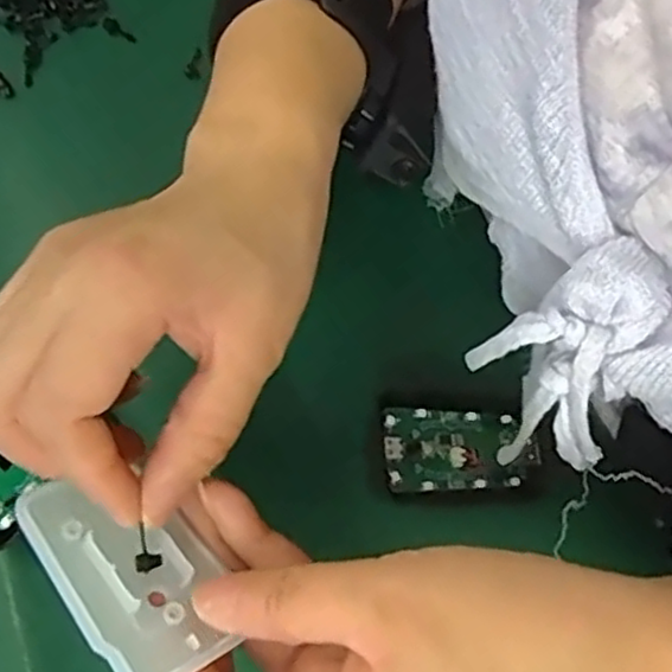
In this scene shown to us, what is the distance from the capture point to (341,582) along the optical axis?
8.12 inches

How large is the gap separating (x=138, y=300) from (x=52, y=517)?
0.07 meters

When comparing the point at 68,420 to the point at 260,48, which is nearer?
the point at 68,420

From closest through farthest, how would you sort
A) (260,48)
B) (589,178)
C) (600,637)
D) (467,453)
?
(600,637)
(589,178)
(260,48)
(467,453)

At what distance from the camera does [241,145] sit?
25.2 centimetres

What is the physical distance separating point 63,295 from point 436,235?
0.20 meters

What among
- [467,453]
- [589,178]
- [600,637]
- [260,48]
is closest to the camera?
[600,637]

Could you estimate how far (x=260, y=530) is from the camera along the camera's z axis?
239mm

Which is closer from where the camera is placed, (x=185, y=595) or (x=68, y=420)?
(x=68, y=420)

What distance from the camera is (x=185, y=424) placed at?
0.739ft

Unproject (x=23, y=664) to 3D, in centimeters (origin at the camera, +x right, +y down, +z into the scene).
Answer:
(-11.6, 12.2, 29.9)

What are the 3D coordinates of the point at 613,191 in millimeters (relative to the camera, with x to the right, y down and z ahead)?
(74, -38, 214)

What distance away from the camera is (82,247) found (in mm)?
218

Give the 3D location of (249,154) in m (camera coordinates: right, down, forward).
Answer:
(-0.027, -0.056, 0.248)

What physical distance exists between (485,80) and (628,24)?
0.152 ft

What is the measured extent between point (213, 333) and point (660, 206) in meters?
0.12

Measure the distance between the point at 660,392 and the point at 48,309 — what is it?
163mm

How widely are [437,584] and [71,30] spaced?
0.33 meters

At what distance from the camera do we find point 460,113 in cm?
25.7

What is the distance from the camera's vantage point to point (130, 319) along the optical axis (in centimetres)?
20.6

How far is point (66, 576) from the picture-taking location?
0.717ft

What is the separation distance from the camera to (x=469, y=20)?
0.23 metres

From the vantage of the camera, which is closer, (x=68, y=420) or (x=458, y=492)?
(x=68, y=420)
